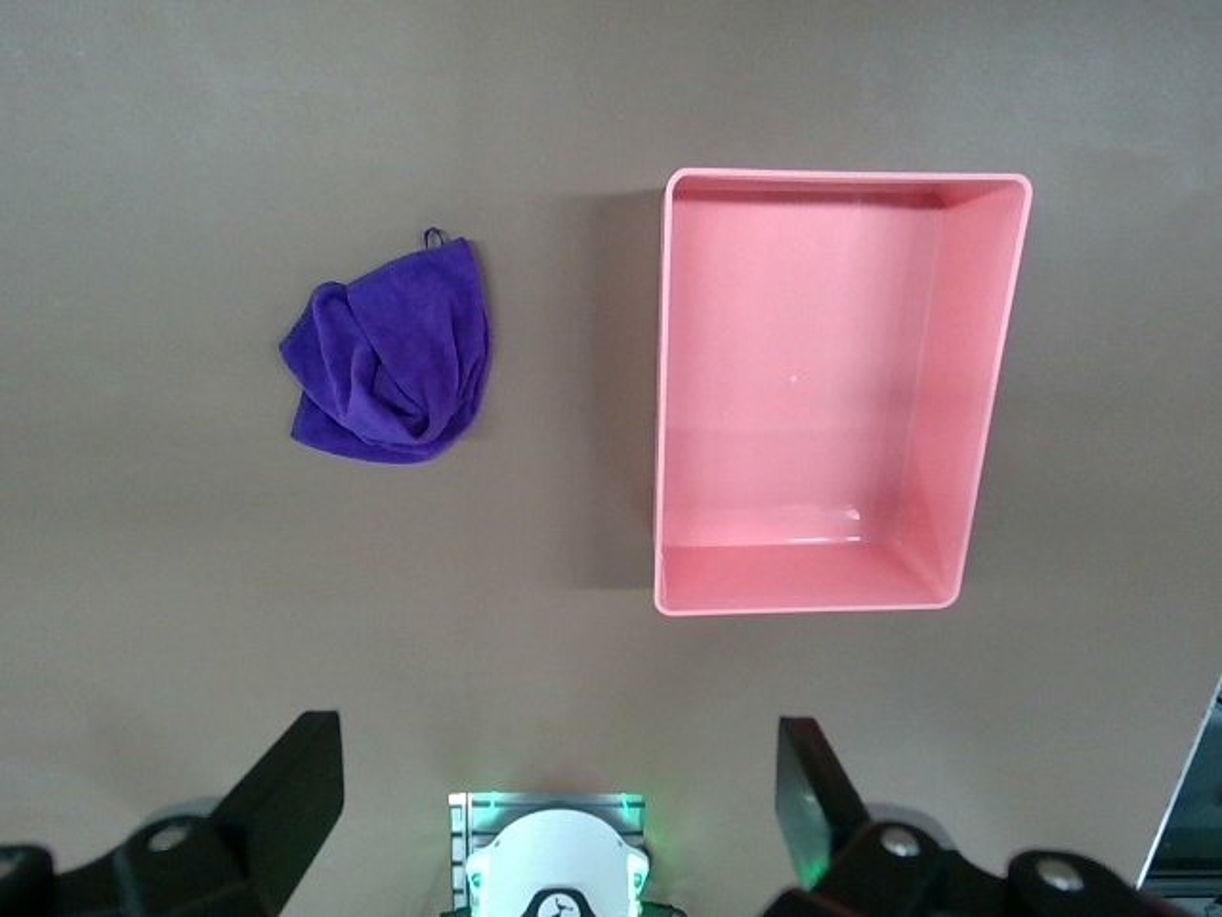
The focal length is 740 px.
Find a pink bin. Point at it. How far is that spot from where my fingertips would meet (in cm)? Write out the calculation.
Where the fingertips would meet: at (567, 730), depth ≈ 16.4 cm
Pink bin: at (837, 300), depth ≈ 59.1 cm
Ahead = object depth - fingertip depth = 59.1 - 16.4 = 42.7 cm
Right of the fingertips ≈ 18.8 cm
Down from the fingertips ≈ -18.8 cm
Straight-line distance = sqrt(ahead^2 + right^2 + down^2) = sqrt(42.7^2 + 18.8^2 + (-18.8)^2) = 50.3 cm
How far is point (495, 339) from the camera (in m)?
0.591
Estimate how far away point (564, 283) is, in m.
0.578
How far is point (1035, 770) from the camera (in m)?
0.770
